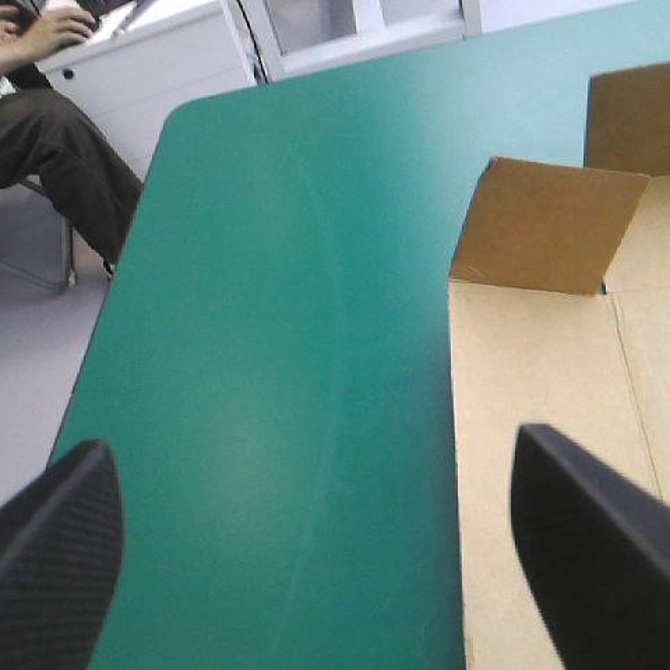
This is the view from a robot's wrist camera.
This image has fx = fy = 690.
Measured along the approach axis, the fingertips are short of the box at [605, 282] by 30 cm.
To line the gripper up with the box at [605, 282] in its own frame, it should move 18 cm to the right and 7 cm down.
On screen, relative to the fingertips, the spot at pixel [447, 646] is lower.
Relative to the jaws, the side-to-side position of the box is 18 cm to the right.
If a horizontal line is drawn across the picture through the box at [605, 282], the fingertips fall below it.
